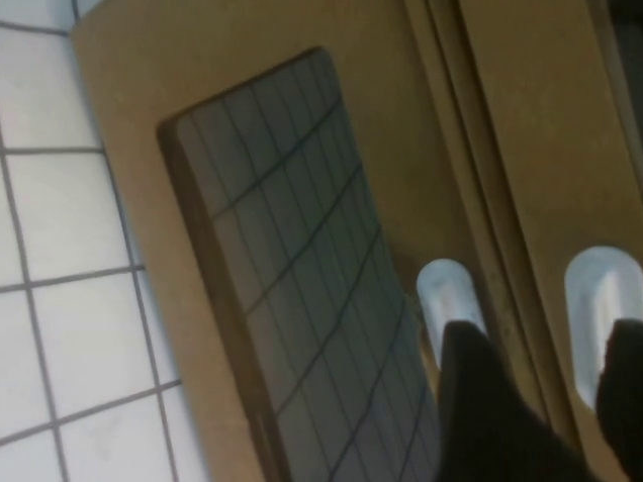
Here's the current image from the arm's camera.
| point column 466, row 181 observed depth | 161 millimetres |
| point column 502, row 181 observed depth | 154 millimetres |
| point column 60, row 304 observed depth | 215 millimetres |
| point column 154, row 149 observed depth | 217 millimetres |
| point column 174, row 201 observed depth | 217 millimetres |
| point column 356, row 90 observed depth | 172 millimetres |
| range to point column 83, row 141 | 235 millimetres |
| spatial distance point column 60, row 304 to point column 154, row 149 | 64 millimetres |
